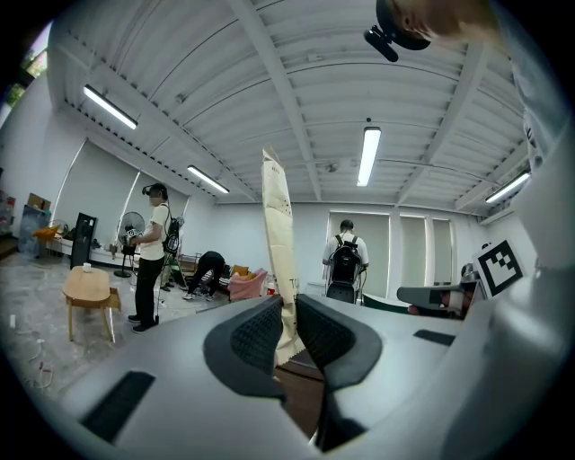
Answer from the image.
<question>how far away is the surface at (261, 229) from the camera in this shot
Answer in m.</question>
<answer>3.899 metres</answer>
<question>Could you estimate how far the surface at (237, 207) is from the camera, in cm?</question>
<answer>436.8 centimetres</answer>
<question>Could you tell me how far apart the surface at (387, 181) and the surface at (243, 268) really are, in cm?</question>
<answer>403.3 centimetres</answer>
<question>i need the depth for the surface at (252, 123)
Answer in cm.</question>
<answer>164.4 centimetres</answer>
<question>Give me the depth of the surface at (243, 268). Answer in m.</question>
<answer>3.517 metres</answer>
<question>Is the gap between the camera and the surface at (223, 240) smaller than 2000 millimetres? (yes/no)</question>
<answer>no</answer>
